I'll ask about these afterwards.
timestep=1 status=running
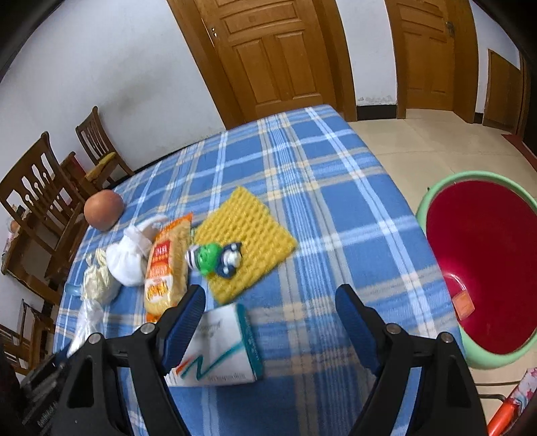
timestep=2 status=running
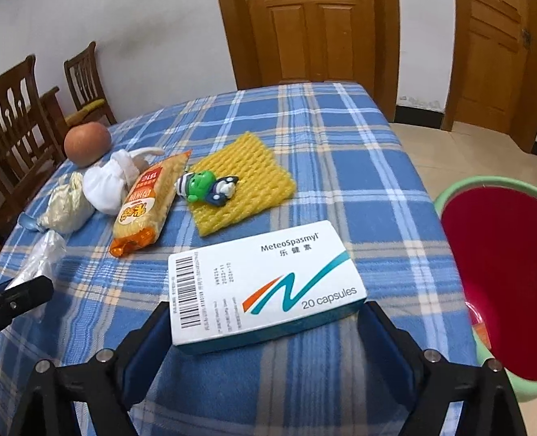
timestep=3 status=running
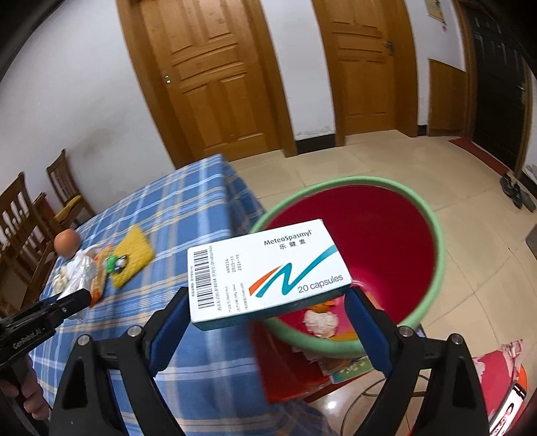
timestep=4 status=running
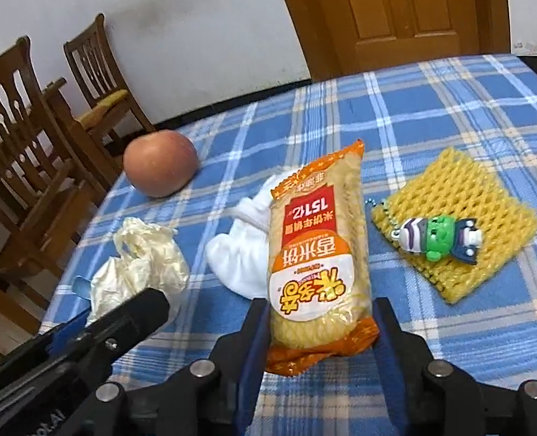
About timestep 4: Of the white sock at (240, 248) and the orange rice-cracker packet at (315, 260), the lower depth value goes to the orange rice-cracker packet.
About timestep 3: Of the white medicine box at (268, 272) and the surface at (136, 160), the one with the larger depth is the surface at (136, 160).
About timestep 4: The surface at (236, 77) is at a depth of 1.572 m.
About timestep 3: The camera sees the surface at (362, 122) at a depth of 1.640 m.
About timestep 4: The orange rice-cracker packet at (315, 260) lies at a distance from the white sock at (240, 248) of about 0.076 m.
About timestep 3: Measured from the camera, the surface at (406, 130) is 1.565 m away.
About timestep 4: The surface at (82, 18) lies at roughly 1.402 m from the camera.
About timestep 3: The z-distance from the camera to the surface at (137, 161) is 1.352 m.
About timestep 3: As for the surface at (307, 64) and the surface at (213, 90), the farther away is the surface at (213, 90).
